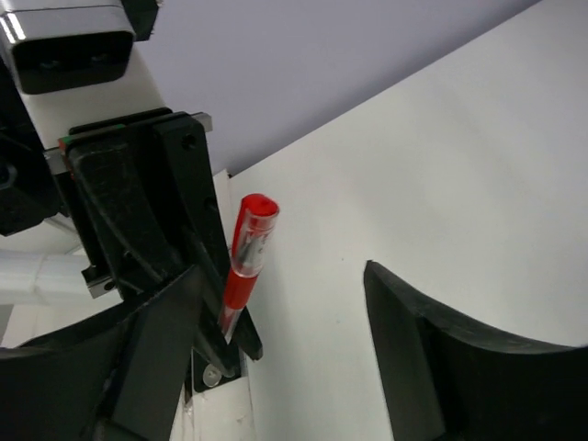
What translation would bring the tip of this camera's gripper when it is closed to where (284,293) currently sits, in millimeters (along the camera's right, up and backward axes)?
(-10, -75, -340)

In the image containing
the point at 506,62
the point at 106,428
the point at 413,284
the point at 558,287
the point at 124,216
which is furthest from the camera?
the point at 506,62

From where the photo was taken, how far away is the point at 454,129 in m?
0.493

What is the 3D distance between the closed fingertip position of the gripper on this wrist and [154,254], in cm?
6.2

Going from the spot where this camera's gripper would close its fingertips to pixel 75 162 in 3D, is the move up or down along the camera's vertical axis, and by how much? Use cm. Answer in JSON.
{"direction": "up", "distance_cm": 4.4}

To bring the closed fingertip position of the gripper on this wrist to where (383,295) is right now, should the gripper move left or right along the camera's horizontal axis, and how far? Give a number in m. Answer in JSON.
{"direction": "right", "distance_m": 0.032}

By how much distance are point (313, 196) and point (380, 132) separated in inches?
5.57

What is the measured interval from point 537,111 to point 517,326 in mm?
275

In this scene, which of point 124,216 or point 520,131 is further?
point 520,131

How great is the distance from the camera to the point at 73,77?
0.149m

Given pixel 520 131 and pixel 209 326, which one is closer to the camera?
pixel 209 326

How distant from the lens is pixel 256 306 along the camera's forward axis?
0.500m

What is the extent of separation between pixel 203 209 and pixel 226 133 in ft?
1.629

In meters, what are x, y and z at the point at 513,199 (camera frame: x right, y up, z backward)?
(0.244, 0.026, -0.404)

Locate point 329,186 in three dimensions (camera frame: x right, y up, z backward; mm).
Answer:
(51, 56, -549)

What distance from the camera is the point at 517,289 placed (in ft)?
1.168

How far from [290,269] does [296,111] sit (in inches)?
11.37

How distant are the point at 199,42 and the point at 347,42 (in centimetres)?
22.1

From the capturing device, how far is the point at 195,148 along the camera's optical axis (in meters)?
0.173

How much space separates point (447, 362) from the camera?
0.213 ft

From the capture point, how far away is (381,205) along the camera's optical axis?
48.5 centimetres

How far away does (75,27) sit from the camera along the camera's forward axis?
0.128 m

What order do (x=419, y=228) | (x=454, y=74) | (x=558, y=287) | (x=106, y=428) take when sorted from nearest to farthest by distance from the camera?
(x=106, y=428)
(x=558, y=287)
(x=419, y=228)
(x=454, y=74)

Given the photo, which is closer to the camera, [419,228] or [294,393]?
[294,393]

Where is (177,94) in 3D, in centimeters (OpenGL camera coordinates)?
(-18.7, 20.4, -57.3)

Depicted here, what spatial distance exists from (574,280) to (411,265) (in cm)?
15.4

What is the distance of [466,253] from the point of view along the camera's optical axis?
399mm
